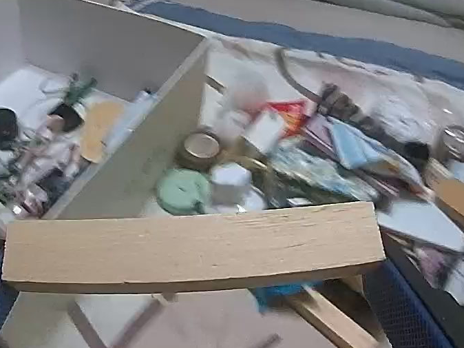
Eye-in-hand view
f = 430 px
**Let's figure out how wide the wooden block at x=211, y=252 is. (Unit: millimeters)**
Something like 18 mm.

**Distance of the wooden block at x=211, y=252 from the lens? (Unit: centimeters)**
9.8 cm or so.

